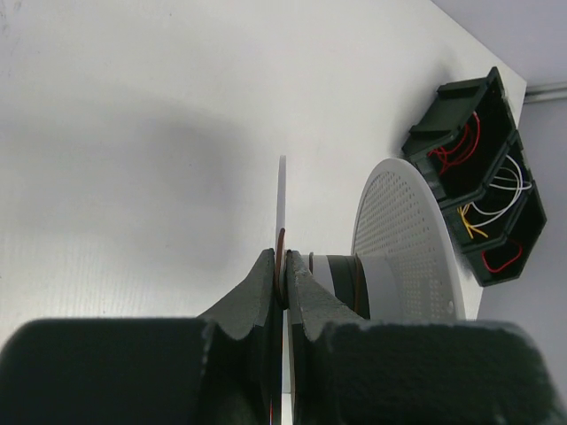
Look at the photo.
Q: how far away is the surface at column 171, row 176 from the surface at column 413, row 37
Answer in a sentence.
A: A string stretched from the surface at column 413, row 37 to the surface at column 171, row 176 would measure 0.398 m.
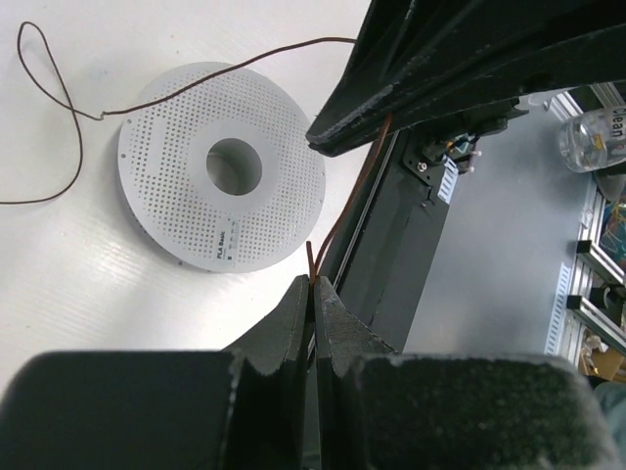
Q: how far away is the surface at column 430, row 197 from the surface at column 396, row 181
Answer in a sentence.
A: A string stretched from the surface at column 396, row 181 to the surface at column 430, row 197 would measure 0.068 m.
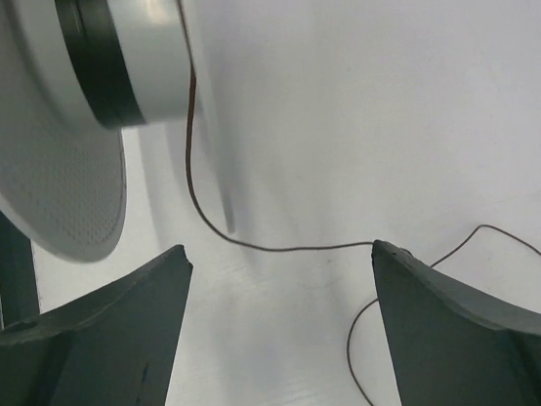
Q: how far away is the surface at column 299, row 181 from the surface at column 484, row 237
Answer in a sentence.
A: A string stretched from the surface at column 484, row 237 to the surface at column 299, row 181 would measure 0.170 m.
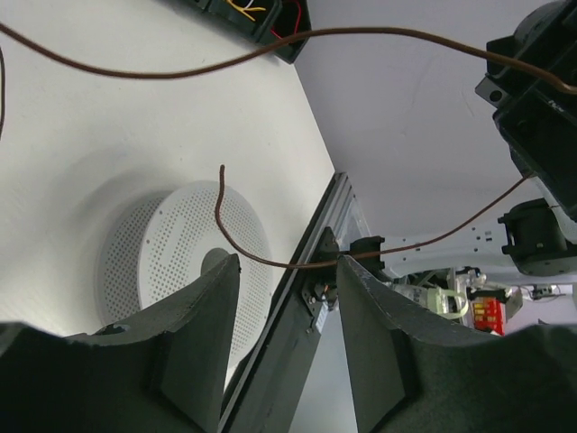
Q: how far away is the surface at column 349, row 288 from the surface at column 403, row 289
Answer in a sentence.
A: A string stretched from the surface at column 403, row 289 to the surface at column 349, row 288 would measure 0.956 m.
